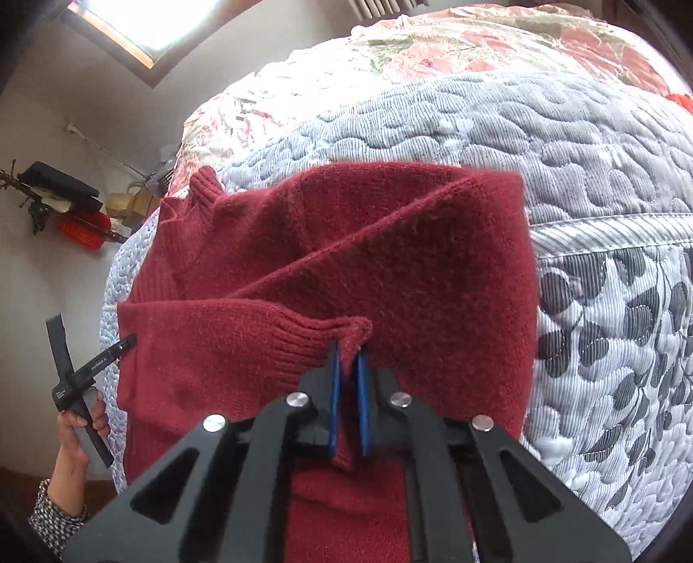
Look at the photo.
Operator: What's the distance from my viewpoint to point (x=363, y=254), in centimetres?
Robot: Roughly 11.3cm from the viewpoint.
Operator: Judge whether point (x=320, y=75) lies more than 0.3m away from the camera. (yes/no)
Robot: Yes.
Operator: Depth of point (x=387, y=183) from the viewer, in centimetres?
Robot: I'd say 12.0cm.
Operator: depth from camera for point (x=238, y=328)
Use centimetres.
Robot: Roughly 15.6cm from the viewpoint.
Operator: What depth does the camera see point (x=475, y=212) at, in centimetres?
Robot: Approximately 8.1cm.
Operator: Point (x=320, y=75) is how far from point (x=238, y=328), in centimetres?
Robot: I'd say 84.4cm.
